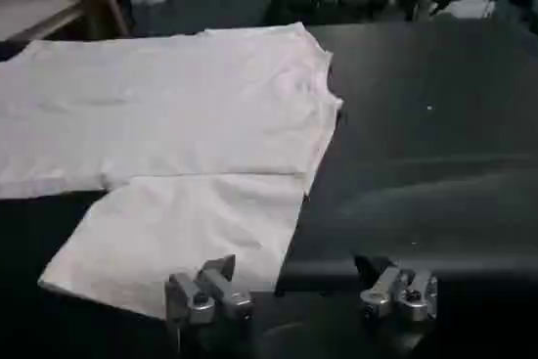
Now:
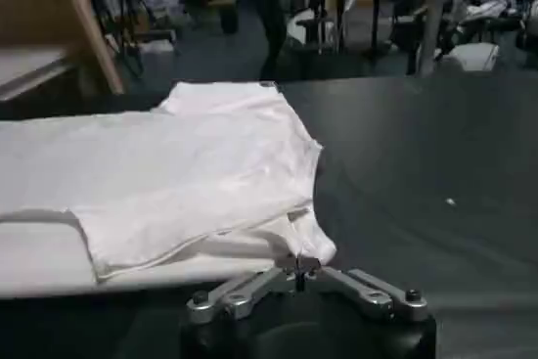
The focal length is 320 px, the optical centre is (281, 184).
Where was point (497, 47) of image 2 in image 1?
[493, 3]
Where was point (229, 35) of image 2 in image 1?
out of view
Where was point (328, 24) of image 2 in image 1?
out of view
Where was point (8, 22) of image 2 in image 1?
out of view
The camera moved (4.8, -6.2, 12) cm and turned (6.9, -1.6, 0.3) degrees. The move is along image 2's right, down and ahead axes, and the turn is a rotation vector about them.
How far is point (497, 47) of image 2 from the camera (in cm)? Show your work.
Same point in image 1: (493, 3)
Lens distortion: small
Without the rotation = (493, 3) rotated by (-6.9, 1.6, -0.3) degrees = (492, 47)
Disparity in x = 492 - 497 = -5 px, too small to triangulate
Depth ~ 231.3 cm
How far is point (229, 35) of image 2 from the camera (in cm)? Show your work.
Same point in image 1: out of view, so can't triangulate
Depth ~ 473.8 cm
